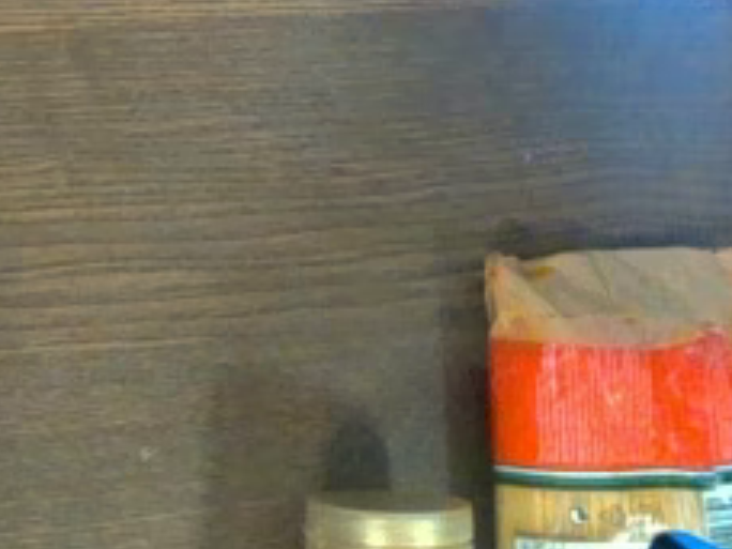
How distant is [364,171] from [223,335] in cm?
7.4

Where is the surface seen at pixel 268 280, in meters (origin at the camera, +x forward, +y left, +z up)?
(0.345, 0.033, -0.002)

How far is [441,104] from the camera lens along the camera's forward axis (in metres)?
0.37

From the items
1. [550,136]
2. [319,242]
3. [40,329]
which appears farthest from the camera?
[550,136]

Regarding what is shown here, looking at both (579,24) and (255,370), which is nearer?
(255,370)

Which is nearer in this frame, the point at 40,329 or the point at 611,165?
the point at 40,329

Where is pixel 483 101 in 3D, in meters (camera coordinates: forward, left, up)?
(0.378, -0.038, 0.060)

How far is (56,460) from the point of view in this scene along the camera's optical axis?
315 mm

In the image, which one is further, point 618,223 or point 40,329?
point 618,223

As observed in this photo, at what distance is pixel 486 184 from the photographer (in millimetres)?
375

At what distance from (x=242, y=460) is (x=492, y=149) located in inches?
5.43

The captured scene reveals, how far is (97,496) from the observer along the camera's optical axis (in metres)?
0.32

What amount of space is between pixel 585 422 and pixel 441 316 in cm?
5.5

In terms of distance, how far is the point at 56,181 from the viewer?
0.32 m

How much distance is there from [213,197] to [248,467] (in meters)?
0.09

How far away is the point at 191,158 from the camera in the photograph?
1.115 feet

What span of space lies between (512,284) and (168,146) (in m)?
0.12

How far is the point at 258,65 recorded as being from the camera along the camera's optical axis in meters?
0.35

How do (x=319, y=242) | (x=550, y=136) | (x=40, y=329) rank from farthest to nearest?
(x=550, y=136) > (x=319, y=242) > (x=40, y=329)

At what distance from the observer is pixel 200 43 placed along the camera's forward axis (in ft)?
1.13

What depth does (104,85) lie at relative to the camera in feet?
1.09

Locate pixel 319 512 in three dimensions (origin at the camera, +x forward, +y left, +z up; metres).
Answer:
(0.319, 0.015, -0.071)

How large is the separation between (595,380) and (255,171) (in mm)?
125
